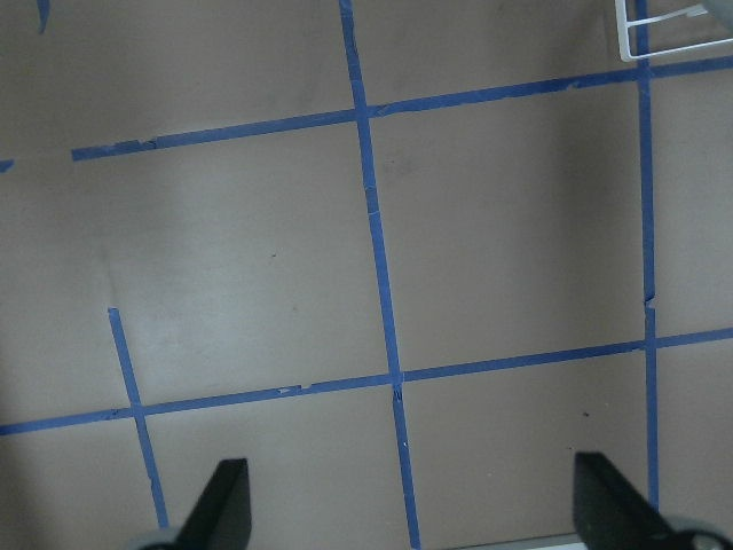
Q1. What's the depth to the spot at pixel (253, 154) in cm?
A1. 45.5 cm

Q2. Along the viewing direction, how far away is the spot at pixel (528, 72) in cm?
A2. 44.1 cm

Q3. Report the depth value at the spot at pixel (624, 196). (Unit: cm)
A3. 46.3 cm

Q4. Tell me how far into the scene the spot at pixel (262, 79) sits, measured from the camera. (Unit: cm)
A4. 44.3 cm

Q5. Along the viewing direction, how far away is the spot at pixel (653, 219) in cm?
A5. 46.7 cm

Q6. Estimate the camera's range to the spot at pixel (436, 342). (Unit: cm)
A6. 49.0 cm

